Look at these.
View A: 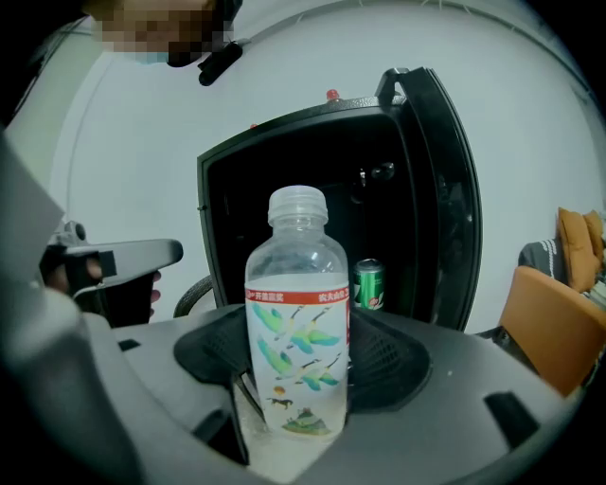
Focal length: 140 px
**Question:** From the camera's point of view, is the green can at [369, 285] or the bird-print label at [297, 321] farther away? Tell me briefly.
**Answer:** Probably the green can.

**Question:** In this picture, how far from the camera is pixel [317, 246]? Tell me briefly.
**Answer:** Close to 2.9 inches.

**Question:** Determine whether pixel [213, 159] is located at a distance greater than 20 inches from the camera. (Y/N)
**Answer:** N

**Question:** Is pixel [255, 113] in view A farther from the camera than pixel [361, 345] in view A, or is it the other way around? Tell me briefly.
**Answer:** Probably pixel [255, 113] in view A.

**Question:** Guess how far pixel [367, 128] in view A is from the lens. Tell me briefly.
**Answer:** Roughly 6.2 inches from the viewpoint.

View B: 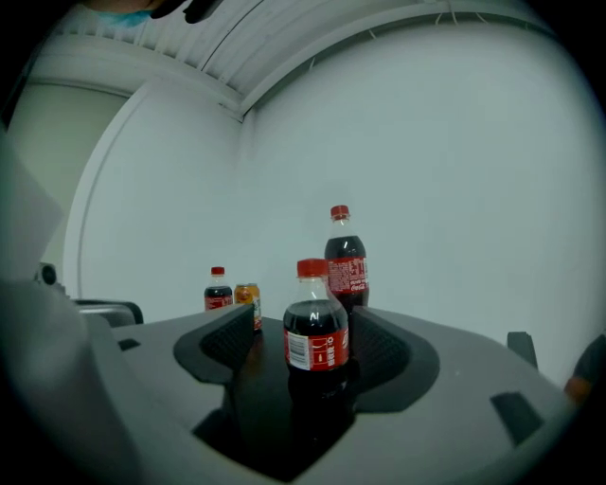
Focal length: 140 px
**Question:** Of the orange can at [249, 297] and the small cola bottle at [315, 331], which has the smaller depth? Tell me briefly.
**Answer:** Looks like the small cola bottle.

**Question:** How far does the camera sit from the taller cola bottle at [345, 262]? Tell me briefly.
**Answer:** It's about 7.0 inches away.

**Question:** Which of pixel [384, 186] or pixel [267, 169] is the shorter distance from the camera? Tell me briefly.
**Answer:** Pretty sure it's pixel [384, 186].

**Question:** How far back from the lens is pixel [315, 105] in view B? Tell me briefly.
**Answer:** 27.6 inches from the camera.

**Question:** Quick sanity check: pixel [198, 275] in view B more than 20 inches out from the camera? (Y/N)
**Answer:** Y

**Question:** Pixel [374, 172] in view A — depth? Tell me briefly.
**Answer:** Close to 7.5 inches.

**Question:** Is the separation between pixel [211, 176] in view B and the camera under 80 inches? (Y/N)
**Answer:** Y

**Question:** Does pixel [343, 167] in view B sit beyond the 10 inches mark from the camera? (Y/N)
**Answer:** Y

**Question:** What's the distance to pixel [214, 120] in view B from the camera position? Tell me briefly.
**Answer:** Roughly 36.6 inches.

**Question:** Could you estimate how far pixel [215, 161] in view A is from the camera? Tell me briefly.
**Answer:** 8.5 inches, roughly.

